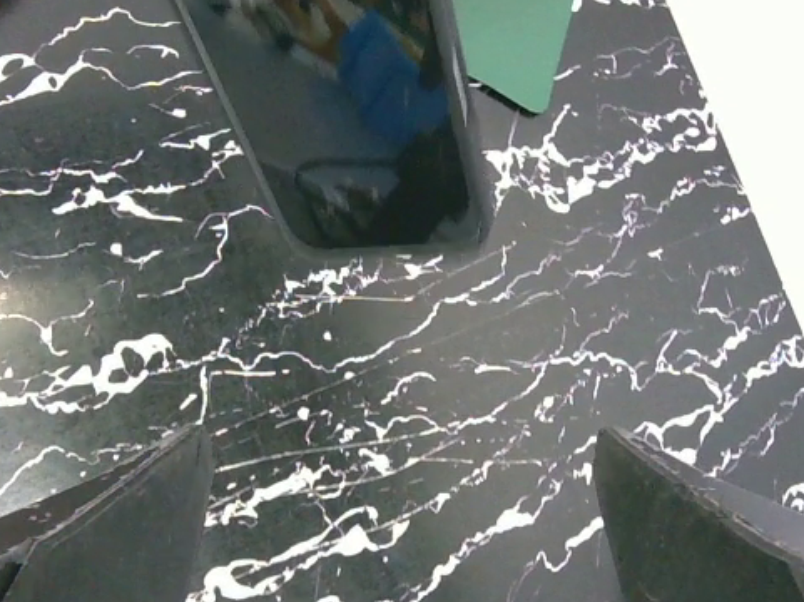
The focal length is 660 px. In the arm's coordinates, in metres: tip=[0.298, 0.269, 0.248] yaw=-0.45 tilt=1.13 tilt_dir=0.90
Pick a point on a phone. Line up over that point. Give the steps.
Phone: pixel (338, 72)
Going straight down, the gripper lands at: (228, 472)
Offset right in the picture ≈ -0.012 m (measured in the arm's xy plane; from this camera angle, the point appears right of the landing spot)
Offset up in the picture ≈ 0.099 m
Picture right, in the arm's axes = (cos(yaw), sin(yaw)) = (cos(-0.45), sin(-0.45)) = (0.900, -0.435)
Picture up, in the arm's axes = (-sin(yaw), cos(yaw)) = (0.435, 0.900)
Move = offset right × picture right + offset up × picture up = -0.012 × (0.900, -0.435) + 0.099 × (0.435, 0.900) = (0.032, 0.094) m
Goal = tip + move = (0.298, 0.269) + (0.032, 0.094) = (0.330, 0.363) m
Distance to move = √(0.032² + 0.094²) = 0.099 m
Already lined up (within 0.02 m)? 0.099 ≥ 0.02, so no
